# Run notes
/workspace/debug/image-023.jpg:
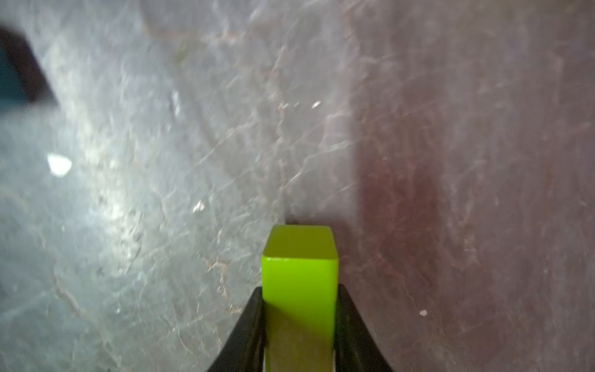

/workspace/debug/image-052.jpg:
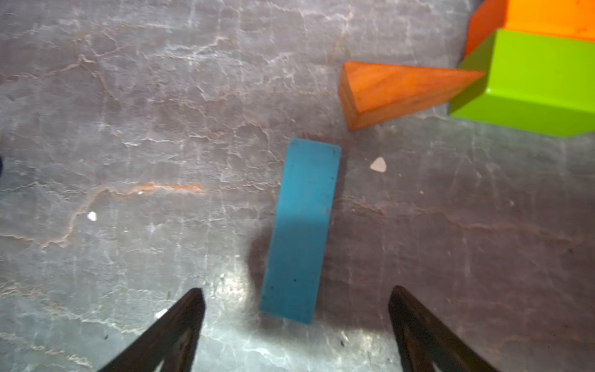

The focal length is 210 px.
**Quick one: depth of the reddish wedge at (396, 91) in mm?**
It's about 98 mm away.

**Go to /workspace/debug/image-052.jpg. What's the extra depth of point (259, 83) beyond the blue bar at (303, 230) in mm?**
26 mm farther.

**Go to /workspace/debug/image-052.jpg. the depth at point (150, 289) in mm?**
Estimated at 134 mm.

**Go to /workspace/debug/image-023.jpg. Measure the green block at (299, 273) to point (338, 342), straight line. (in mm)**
They're about 32 mm apart.

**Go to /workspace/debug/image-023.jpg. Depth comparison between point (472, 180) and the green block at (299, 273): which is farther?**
Point (472, 180), by depth.

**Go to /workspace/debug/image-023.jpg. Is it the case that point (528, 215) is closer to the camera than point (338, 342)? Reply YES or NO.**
NO

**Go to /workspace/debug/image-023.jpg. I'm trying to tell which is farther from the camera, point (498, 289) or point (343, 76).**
Point (498, 289) is the more distant one.

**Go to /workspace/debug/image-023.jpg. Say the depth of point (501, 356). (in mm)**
The camera is 202 mm from point (501, 356).

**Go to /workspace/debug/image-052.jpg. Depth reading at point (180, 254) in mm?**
It's roughly 133 mm from the lens.

